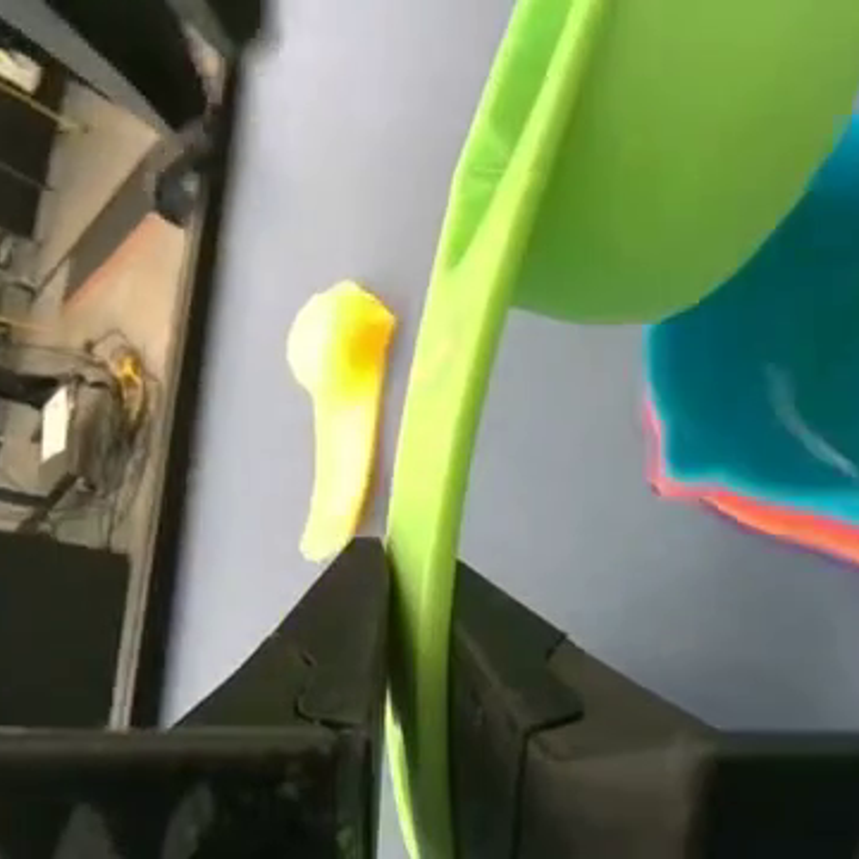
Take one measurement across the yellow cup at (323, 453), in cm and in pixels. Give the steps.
Real size ≈ 12.7 cm
Endpoints: (308, 559), (349, 280)
Apparent size = √((349 - 308)² + (559 - 280)²) = 282 px
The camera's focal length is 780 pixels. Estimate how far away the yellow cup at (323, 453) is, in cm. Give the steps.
Depth = focal length · real size / apparent size = 780 · 12.7 / 282 = 35.1 cm
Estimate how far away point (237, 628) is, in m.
0.38
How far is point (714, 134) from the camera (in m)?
0.09
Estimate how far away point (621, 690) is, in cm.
6.4
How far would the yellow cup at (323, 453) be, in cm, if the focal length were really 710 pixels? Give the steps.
Depth = focal length · real size / apparent size = 710 · 12.7 / 282 = 32.0 cm
